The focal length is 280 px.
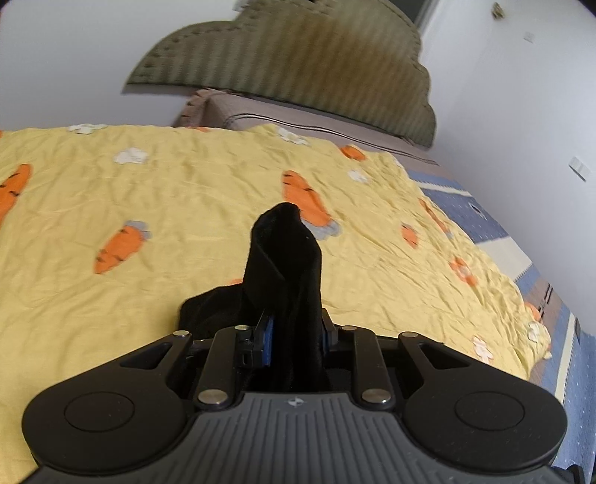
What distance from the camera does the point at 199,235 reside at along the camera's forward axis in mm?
378

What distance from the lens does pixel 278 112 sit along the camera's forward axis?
108.4 centimetres

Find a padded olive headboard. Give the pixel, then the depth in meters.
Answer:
[298, 63], 1.139 meters

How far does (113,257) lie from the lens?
294 millimetres

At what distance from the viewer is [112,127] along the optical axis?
0.498 metres

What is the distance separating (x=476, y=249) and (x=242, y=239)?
0.746m

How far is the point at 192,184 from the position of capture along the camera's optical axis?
0.447 meters

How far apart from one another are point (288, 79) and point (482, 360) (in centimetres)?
135.0

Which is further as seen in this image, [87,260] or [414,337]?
[87,260]

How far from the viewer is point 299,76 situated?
119.7 centimetres

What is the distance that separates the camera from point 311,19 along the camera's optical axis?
3.194 ft

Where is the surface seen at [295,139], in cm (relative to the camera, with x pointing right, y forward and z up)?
(-0.1, 76.9, 31.4)

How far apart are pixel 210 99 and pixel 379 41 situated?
0.982m

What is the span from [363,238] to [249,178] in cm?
25.1

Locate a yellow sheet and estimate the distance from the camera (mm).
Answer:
(149, 209), 375 mm

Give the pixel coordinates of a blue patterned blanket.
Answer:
(484, 223)

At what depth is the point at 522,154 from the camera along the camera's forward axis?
4.652 ft

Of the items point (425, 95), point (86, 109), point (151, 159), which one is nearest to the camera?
point (151, 159)

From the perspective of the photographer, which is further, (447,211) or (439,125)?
(439,125)

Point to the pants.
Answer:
(285,261)

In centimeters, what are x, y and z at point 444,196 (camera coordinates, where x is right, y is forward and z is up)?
(72.1, 119.8, 24.9)
